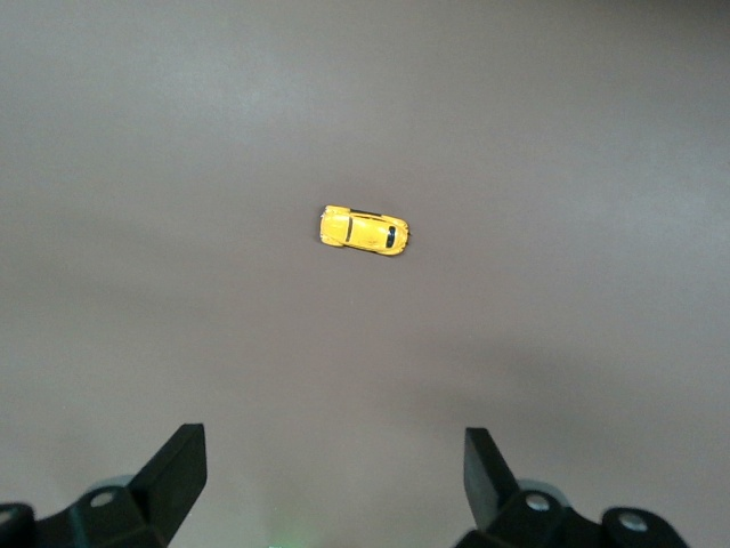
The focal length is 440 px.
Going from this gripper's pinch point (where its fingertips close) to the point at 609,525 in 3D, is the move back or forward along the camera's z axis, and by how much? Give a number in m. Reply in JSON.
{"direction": "back", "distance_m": 0.068}

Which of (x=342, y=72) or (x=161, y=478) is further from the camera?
(x=342, y=72)

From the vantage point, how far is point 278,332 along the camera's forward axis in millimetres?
587

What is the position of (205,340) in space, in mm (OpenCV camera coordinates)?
(-219, 88, 595)

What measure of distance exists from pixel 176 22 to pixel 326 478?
625 millimetres

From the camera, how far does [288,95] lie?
1.764ft

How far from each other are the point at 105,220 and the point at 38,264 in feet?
0.38

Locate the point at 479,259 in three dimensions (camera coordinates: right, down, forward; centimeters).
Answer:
(14.1, -2.0, 55.7)

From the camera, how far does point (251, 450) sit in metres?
0.62

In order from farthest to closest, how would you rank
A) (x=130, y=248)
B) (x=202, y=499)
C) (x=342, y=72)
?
1. (x=202, y=499)
2. (x=130, y=248)
3. (x=342, y=72)

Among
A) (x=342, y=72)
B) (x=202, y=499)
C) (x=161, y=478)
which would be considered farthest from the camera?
(x=202, y=499)

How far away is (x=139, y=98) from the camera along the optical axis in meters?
0.55

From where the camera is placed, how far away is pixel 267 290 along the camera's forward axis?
57.9cm

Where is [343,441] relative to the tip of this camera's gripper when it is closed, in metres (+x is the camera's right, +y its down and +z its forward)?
(-0.022, 0.168, 0.444)

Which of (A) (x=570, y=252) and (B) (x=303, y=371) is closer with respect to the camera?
(A) (x=570, y=252)

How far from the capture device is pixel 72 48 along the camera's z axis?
0.54 m

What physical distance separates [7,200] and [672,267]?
0.86 metres

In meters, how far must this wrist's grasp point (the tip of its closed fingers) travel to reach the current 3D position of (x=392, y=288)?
0.41

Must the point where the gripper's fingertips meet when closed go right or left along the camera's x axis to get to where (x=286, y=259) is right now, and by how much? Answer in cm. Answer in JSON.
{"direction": "left", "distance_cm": 9.4}

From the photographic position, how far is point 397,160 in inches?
21.40

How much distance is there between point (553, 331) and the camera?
56.7 cm

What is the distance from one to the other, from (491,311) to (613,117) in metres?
0.27

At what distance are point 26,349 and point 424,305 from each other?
556mm

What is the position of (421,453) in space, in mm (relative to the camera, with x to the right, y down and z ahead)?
(74, 244, 604)

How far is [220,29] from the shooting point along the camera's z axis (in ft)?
1.74

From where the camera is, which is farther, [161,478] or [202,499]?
[202,499]

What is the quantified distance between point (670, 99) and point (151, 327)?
711mm
